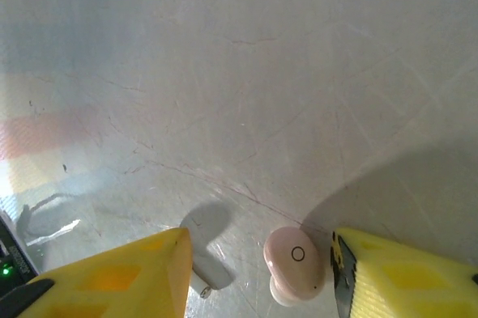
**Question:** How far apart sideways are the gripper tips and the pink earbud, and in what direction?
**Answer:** Roughly 1.0 cm right for the pink earbud.

